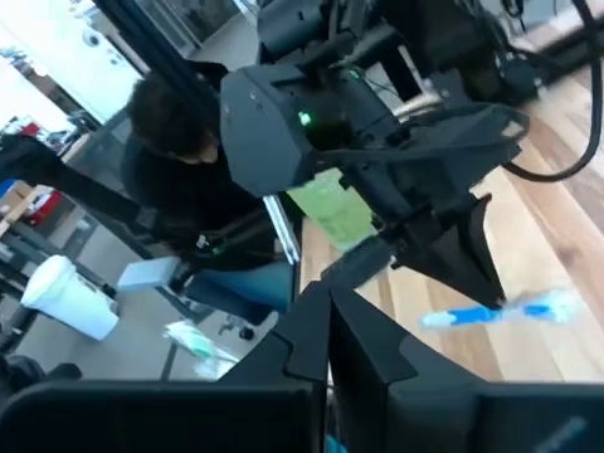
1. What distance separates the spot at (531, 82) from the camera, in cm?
About 57.7 cm
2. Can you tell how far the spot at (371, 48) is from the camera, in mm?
About 969 mm
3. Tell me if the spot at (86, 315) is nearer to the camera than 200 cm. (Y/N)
N
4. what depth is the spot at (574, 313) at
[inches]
About 14.5 in
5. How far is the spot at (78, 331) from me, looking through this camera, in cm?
About 314.6 cm
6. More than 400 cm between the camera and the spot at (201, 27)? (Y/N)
Y
